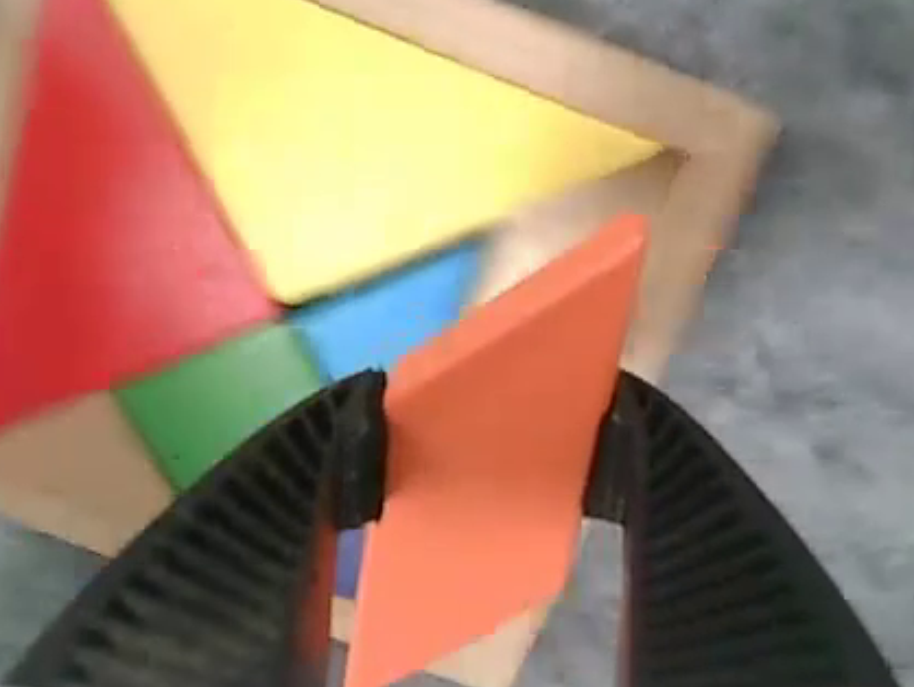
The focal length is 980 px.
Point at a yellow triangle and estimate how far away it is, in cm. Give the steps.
Pixel: (350, 149)
Endpoints: (264, 270), (366, 24)
Apparent size = √((366 - 264)² + (270 - 24)²) = 266 px
Physical size ≈ 4.6 cm
Depth = focal length × physical size / apparent size = 980 × 4.6 / 266 = 16.9 cm
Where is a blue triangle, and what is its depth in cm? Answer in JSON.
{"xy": [370, 324], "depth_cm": 17.0}
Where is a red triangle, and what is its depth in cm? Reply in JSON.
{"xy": [123, 272], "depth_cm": 17.2}
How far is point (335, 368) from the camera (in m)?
0.17
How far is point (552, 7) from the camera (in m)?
0.16
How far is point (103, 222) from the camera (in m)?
0.17
